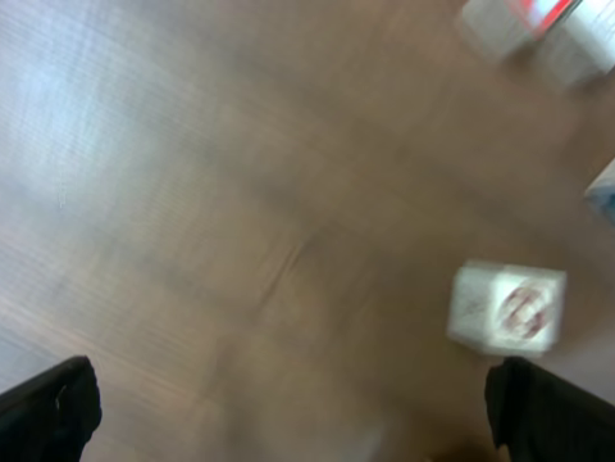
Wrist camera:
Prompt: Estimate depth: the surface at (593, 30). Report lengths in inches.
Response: 7.0

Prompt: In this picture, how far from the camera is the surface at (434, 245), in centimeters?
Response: 19.7

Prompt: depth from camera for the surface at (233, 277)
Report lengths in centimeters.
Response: 17.9

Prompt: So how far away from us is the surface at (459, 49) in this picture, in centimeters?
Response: 19.9

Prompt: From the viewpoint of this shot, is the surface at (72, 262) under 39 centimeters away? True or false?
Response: true

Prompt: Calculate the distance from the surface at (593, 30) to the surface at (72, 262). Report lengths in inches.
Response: 9.4

